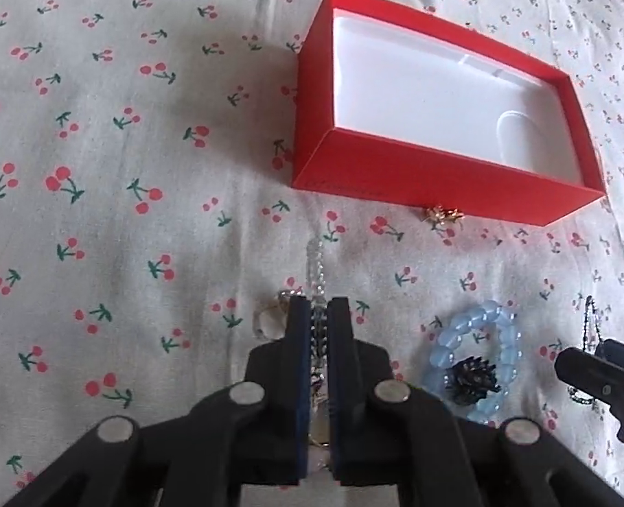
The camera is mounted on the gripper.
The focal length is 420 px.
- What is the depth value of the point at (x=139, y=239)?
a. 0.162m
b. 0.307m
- a
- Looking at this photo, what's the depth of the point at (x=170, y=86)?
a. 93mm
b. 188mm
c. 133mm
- b
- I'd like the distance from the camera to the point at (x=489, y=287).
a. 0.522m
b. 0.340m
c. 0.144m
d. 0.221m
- d
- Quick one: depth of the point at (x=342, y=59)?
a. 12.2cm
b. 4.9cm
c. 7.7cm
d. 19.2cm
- d
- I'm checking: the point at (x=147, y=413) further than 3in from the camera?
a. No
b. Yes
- b
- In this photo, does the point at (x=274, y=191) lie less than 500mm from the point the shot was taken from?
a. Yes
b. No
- a
